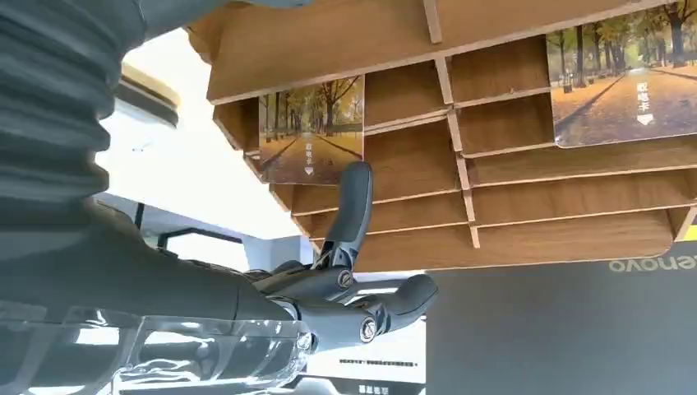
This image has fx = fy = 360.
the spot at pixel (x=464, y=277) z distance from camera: 309 mm.
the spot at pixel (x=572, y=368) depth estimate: 264 mm.
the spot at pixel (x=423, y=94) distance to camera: 144 mm.
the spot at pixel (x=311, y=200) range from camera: 199 mm.
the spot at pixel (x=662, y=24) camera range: 122 mm.
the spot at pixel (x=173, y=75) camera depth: 259 mm.
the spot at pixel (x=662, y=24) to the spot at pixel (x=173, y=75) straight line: 276 mm.
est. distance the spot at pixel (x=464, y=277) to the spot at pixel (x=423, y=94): 210 mm.
